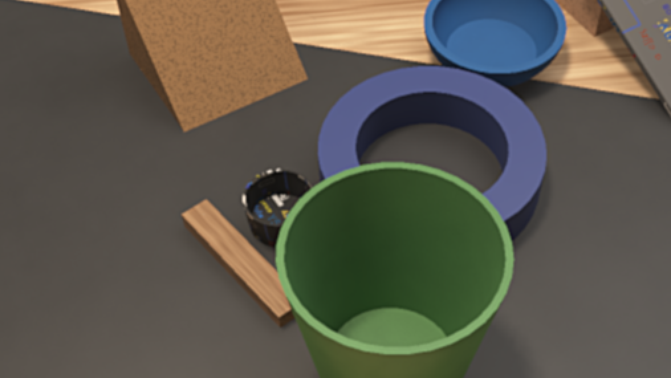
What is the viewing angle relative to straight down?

approx. 40°

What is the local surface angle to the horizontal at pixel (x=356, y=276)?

approx. 81°

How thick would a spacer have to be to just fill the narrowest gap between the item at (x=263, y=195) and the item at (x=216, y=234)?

approx. 0.7 centimeters

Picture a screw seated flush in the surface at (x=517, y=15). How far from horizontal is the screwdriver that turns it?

approx. 35°

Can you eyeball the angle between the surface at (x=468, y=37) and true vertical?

approx. 90°

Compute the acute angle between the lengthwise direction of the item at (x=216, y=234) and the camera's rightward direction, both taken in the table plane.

approx. 51°

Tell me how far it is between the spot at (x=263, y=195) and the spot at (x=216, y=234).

approx. 3.4 centimeters

